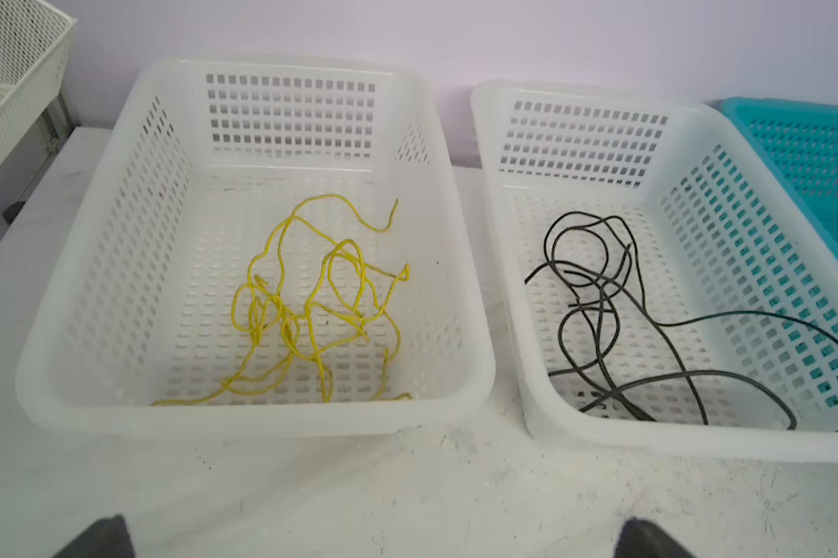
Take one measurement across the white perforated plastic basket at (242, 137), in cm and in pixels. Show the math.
True span ≈ 26.2 cm
Opposite edges: (61, 254), (467, 241)
Apparent span = √((467 - 61)² + (254 - 241)²) = 406 px
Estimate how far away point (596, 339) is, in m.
0.414
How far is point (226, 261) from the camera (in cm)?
44.5
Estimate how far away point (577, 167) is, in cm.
54.1
